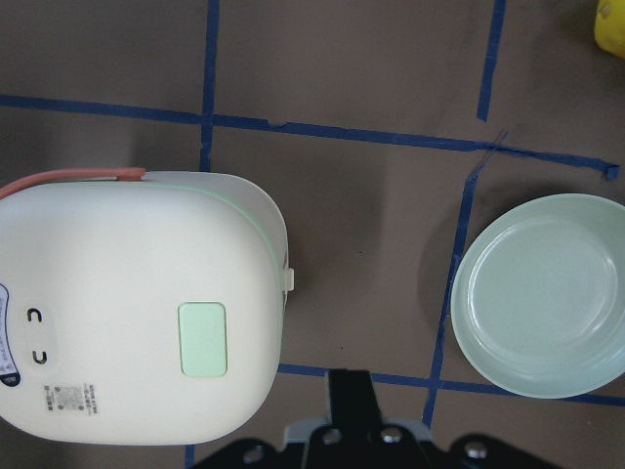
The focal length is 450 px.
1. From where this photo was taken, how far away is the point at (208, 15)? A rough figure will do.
39 cm
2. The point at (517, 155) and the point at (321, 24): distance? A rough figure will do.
21 cm
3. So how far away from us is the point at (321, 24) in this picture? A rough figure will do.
39 cm
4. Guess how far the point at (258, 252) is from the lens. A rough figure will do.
26 cm
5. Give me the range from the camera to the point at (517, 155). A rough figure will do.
41 cm
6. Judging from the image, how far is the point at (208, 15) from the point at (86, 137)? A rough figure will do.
16 cm
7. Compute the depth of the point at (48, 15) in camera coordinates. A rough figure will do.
39 cm
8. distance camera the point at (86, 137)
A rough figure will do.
41 cm
